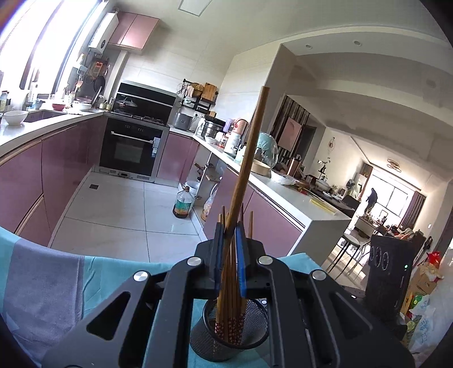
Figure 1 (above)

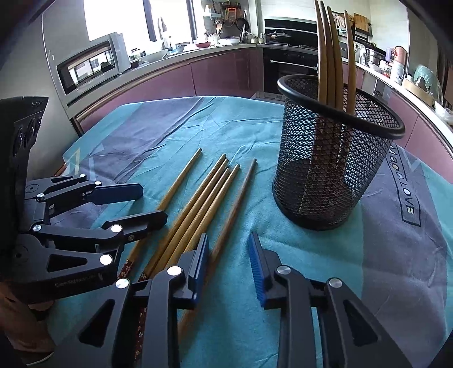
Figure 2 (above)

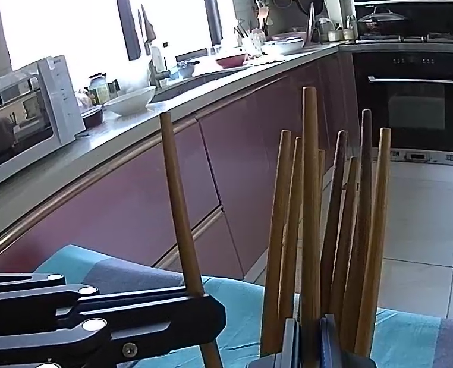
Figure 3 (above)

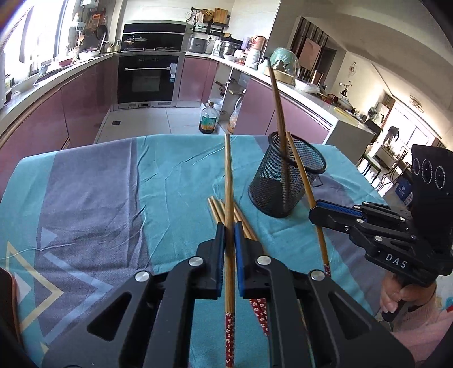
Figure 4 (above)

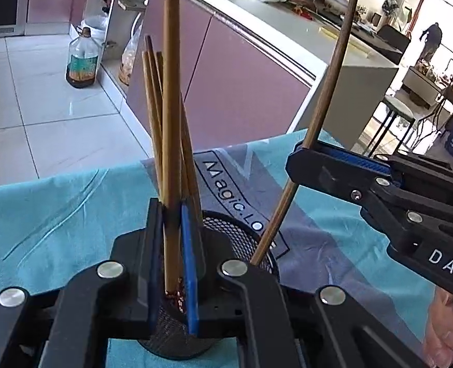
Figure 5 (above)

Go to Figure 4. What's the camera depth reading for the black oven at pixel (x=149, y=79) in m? about 1.74 meters
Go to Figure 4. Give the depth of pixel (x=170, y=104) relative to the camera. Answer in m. about 2.14 meters
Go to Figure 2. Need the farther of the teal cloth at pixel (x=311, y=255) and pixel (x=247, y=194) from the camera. pixel (x=247, y=194)
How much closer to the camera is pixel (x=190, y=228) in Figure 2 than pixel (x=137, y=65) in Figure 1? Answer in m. 1.75 meters
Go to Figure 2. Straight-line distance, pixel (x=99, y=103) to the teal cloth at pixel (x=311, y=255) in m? about 0.74 meters
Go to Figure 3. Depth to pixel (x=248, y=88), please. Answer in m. about 1.38 meters
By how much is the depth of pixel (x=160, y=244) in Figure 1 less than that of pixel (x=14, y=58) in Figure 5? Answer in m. 0.25 meters
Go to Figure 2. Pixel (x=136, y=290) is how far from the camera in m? about 0.07 meters
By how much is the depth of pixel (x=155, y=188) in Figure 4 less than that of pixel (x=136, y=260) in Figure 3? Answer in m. 0.71 meters
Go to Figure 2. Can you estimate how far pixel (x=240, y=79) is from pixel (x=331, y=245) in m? about 1.89 meters
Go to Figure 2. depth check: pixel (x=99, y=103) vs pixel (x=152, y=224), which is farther pixel (x=99, y=103)
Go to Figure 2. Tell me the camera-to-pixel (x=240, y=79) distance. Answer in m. about 1.52 meters
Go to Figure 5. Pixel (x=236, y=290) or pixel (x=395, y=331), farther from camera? pixel (x=395, y=331)
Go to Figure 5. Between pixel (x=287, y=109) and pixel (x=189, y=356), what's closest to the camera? pixel (x=189, y=356)
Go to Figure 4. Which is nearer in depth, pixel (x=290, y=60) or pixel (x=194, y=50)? pixel (x=290, y=60)
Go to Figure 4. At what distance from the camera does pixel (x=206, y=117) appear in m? about 1.71 meters
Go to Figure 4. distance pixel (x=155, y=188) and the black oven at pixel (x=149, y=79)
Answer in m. about 2.19 meters
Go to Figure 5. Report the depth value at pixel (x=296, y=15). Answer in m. about 1.01 meters
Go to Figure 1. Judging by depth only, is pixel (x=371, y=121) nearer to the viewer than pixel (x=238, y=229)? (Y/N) N
